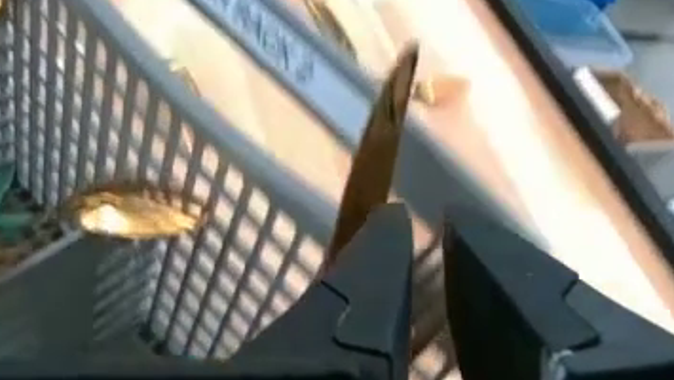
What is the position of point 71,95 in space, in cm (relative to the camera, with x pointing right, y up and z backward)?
(-9.4, 3.4, -22.1)

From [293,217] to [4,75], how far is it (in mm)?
145

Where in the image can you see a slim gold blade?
[382, 135]

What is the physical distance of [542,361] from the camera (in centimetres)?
6.3

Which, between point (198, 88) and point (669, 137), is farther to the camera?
point (669, 137)

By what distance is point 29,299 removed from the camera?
0.22 metres

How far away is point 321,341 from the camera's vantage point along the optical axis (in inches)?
2.48

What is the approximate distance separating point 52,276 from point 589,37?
219.0 centimetres

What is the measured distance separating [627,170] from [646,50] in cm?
252.5

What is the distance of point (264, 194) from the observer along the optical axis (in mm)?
176

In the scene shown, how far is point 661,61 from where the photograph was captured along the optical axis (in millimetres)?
2627

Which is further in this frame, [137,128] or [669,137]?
[669,137]

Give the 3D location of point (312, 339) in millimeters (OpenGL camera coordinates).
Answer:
(-2, -15, -63)

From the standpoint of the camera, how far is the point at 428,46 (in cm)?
53.8

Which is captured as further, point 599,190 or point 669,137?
point 669,137

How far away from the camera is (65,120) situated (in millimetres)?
231

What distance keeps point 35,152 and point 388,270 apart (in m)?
0.22

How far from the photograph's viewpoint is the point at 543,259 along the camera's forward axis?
8.1 centimetres
